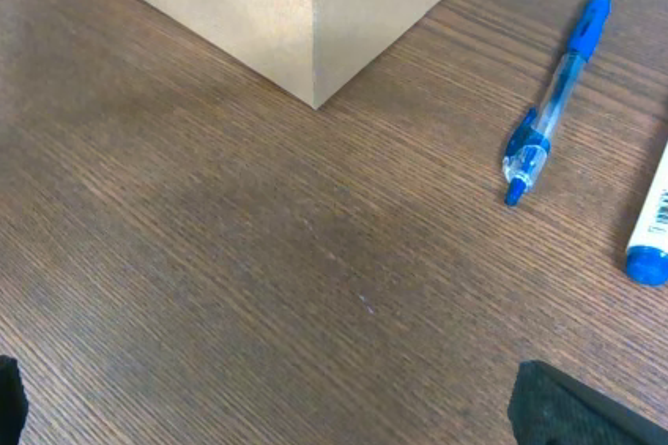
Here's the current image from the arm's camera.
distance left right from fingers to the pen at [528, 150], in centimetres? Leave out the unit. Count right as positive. +10.7
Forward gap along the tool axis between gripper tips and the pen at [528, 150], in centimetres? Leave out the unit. 13.0
